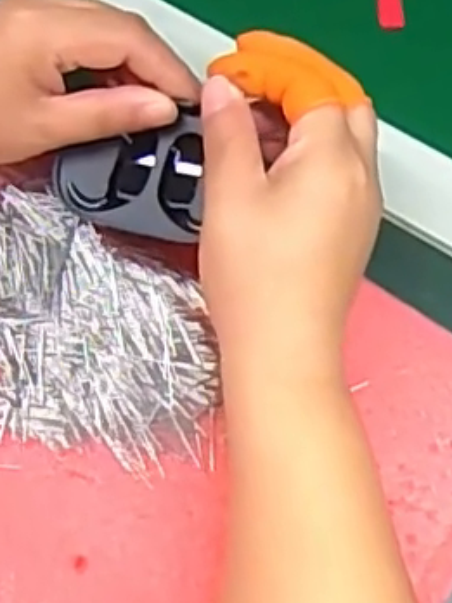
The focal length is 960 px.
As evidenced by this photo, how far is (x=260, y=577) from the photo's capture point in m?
0.349

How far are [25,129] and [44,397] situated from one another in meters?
0.116

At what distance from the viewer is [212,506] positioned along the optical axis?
41.4 centimetres

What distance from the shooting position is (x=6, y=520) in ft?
1.340

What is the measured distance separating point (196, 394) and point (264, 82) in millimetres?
138

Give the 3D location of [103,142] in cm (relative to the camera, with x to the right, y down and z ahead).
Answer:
(-5.3, -6.8, 40.8)

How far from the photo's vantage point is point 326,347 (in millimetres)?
351

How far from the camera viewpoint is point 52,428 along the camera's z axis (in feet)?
1.369

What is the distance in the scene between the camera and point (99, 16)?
380mm

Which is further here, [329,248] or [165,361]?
[165,361]

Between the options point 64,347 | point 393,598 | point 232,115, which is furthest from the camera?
point 64,347

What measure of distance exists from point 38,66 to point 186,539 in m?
0.203

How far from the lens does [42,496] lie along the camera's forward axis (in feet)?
1.352

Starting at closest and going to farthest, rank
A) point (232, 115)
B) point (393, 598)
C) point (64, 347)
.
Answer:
1. point (393, 598)
2. point (232, 115)
3. point (64, 347)

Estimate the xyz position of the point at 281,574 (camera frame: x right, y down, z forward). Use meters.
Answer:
(0.018, 0.092, 0.347)

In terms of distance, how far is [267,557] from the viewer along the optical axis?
0.349 metres

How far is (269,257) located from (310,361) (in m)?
0.039

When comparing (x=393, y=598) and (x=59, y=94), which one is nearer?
(x=393, y=598)

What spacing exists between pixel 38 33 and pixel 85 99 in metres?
0.035

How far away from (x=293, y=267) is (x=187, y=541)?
133mm

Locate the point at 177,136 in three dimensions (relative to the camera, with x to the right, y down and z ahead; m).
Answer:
(-0.021, -0.071, 0.408)

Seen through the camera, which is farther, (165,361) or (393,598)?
(165,361)

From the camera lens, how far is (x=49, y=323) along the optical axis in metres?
0.423
